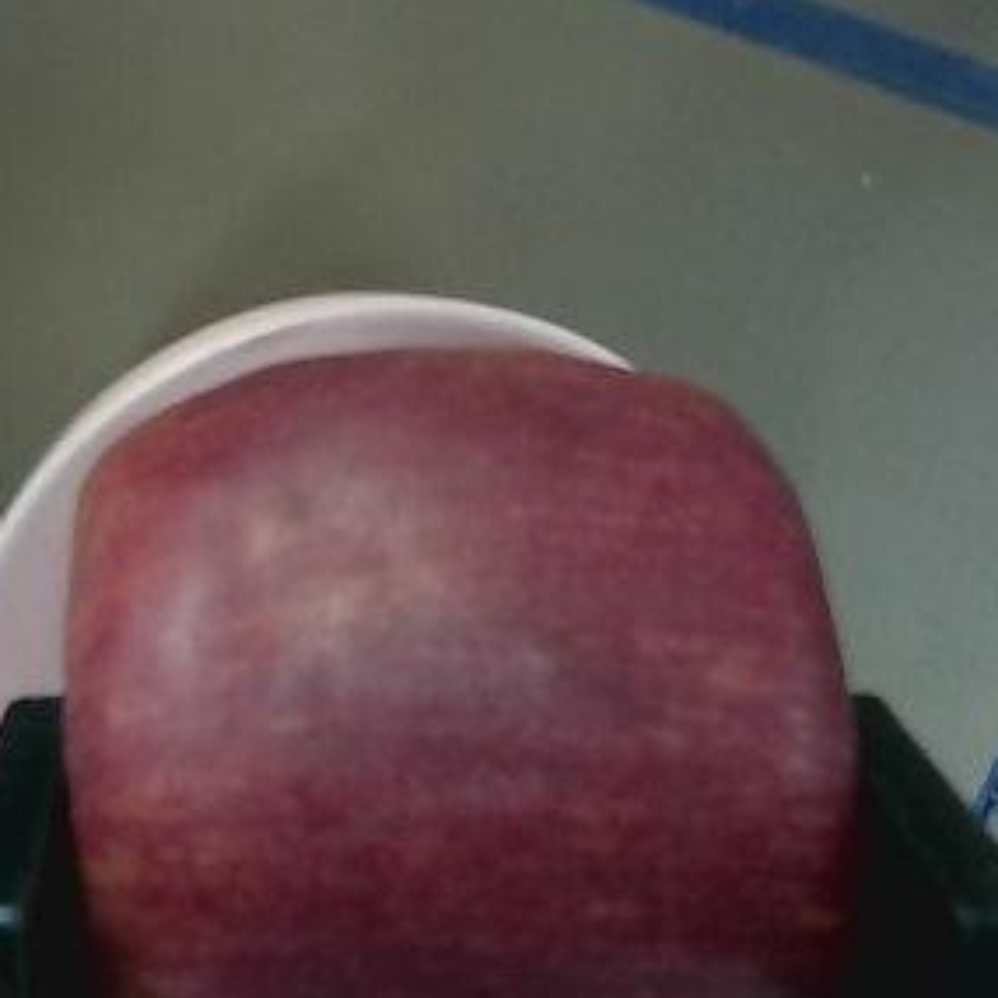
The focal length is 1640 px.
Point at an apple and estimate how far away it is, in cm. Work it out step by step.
Position in the image: (463, 754)
Endpoints: (68, 766), (852, 766)
Apparent span = 852 − 68 = 784 px
Physical span ≈ 6.3 cm
Depth = focal length × physical span / apparent span = 1640 × 6.3 / 784 = 13.2 cm
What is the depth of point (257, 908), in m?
0.124
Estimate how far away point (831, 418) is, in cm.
29.4
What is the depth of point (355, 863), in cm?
12.3
